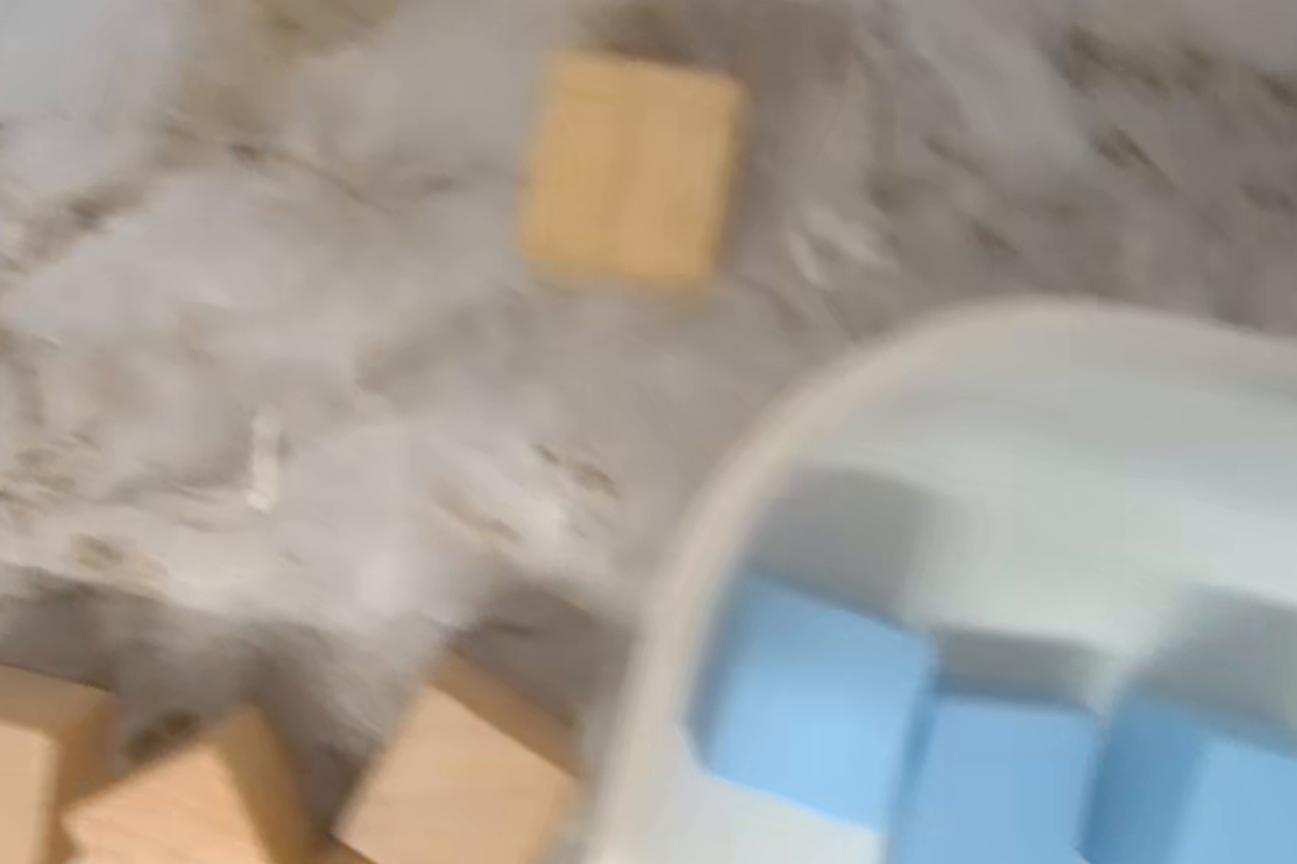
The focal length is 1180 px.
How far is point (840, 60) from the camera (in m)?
0.202
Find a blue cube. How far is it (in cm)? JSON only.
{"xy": [817, 679], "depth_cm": 18.2}
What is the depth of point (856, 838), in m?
0.216
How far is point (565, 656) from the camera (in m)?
0.217
